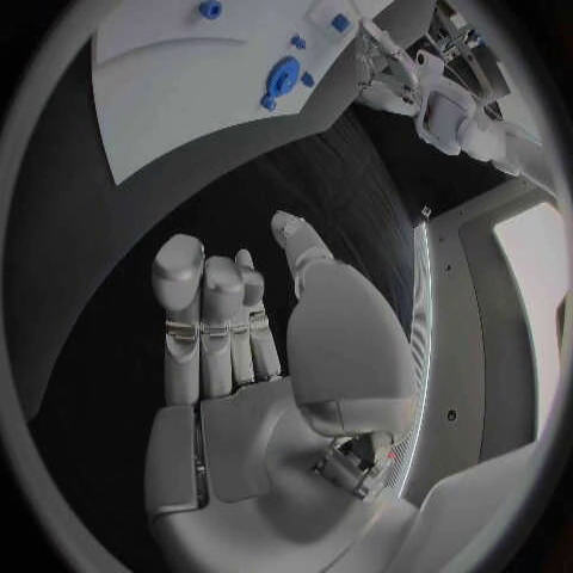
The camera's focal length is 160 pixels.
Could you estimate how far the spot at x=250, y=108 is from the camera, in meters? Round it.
0.19 meters

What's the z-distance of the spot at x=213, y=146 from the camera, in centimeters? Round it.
21 centimeters

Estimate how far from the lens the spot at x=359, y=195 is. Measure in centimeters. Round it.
137 centimeters

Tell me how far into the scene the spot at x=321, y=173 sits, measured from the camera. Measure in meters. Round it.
1.10 meters

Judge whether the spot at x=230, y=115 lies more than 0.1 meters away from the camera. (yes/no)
Yes

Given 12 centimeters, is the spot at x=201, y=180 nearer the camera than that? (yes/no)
No

